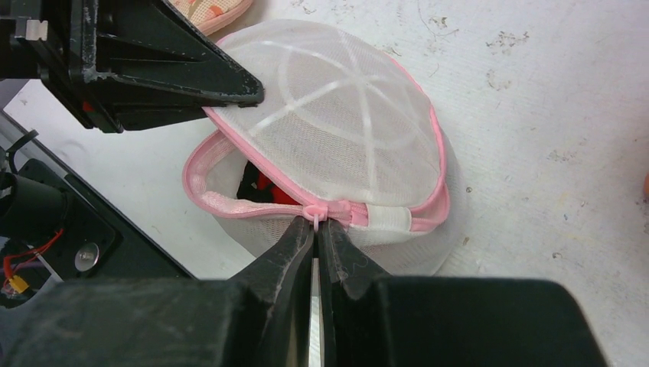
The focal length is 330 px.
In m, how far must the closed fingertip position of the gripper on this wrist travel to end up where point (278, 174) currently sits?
0.03

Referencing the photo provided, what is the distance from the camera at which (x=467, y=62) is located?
0.32 meters

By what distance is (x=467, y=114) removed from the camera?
301 millimetres

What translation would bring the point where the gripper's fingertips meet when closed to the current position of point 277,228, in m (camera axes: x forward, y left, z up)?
(0.008, 0.018, -0.004)

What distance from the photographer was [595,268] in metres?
0.23

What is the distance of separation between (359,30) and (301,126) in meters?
0.25

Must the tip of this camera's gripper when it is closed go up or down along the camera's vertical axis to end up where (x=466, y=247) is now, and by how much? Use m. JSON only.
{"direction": "down", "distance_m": 0.033}

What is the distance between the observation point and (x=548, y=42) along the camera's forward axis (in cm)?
30.5

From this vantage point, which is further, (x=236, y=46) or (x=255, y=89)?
(x=236, y=46)

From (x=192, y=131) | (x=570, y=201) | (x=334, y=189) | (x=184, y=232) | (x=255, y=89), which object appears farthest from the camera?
(x=192, y=131)

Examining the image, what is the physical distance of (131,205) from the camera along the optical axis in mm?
365

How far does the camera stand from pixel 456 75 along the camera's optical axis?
31.8cm

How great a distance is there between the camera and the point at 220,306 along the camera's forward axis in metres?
0.04

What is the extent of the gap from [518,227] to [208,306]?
10.91 inches

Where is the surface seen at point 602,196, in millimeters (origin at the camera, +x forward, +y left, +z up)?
(249, -213, -11)

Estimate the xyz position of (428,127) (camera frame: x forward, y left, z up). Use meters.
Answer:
(0.205, -0.066, 0.034)

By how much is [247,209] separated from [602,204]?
263 millimetres

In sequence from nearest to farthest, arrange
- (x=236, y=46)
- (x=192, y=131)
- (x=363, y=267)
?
(x=363, y=267) → (x=236, y=46) → (x=192, y=131)

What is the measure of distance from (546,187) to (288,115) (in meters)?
0.22

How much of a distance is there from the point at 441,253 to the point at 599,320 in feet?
0.36

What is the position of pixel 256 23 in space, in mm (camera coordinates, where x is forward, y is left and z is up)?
(417, 83, 202)

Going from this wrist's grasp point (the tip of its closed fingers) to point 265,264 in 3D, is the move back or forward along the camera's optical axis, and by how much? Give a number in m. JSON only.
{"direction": "back", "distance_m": 0.061}

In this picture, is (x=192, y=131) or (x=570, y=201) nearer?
(x=570, y=201)

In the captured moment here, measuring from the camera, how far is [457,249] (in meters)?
0.26

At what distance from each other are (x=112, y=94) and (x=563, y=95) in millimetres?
335

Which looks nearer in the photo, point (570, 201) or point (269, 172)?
point (269, 172)

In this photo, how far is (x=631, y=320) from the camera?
0.22 meters
